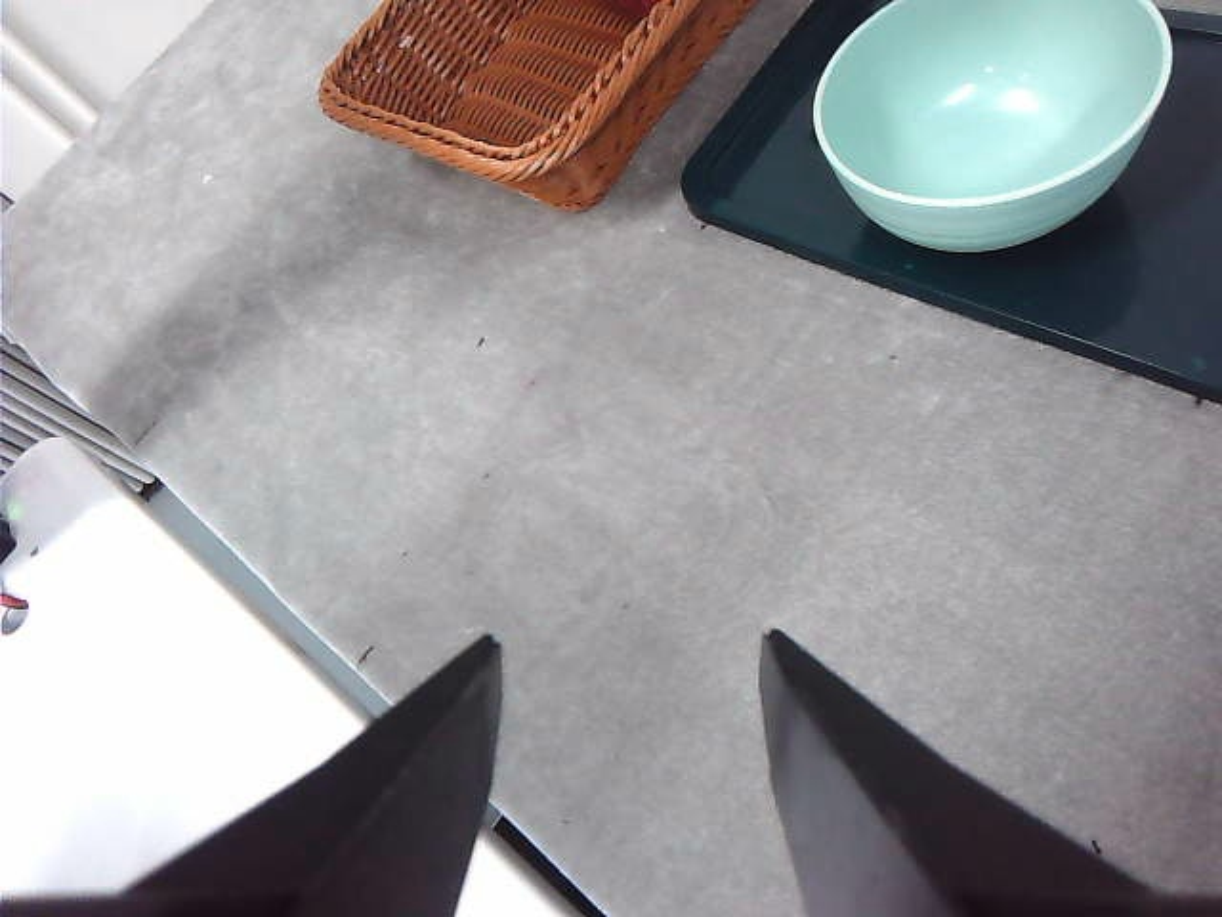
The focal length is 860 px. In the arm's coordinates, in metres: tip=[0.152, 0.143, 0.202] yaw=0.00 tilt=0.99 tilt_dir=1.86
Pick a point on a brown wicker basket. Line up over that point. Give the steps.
Brown wicker basket: pixel (537, 96)
Going straight down, the gripper lands at: (859, 844)
Gap right in the image ≈ -0.120 m
Gap up in the image ≈ 0.390 m
Image right, in the arm's axes = (cos(yaw), sin(yaw)) = (cos(0.00), sin(0.00)) = (1.000, 0.000)
Image up, in the arm's axes = (-sin(yaw), cos(yaw)) = (0.000, 1.000)
Move = gap right * image right + gap up * image up = -0.120 * (1.000, 0.000) + 0.390 * (0.000, 1.000) = (-0.120, 0.390) m
New position = tip + move = (0.152, 0.143) + (-0.120, 0.390) = (0.032, 0.533) m
Length of the move = sqrt((-0.120)^2 + 0.390^2) = 0.408 m
Lined up before moving (within 0.02 m)? 0.408 >= 0.02, so no
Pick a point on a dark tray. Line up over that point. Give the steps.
Dark tray: pixel (1121, 287)
Going straight down, the gripper lands at: (859, 844)
Gap right in the image ≈ 0.121 m
Gap up in the image ≈ 0.180 m
Image right, in the arm's axes = (cos(yaw), sin(yaw)) = (cos(0.00), sin(0.00)) = (1.000, 0.000)
Image up, in the arm's axes = (-sin(yaw), cos(yaw)) = (0.000, 1.000)
Move = gap right * image right + gap up * image up = 0.121 * (1.000, 0.000) + 0.180 * (0.000, 1.000) = (0.121, 0.180) m
New position = tip + move = (0.152, 0.143) + (0.121, 0.180) = (0.273, 0.323) m
Length of the move = sqrt(0.121^2 + 0.180^2) = 0.217 m
Lined up before moving (within 0.02 m)? 0.217 >= 0.02, so no
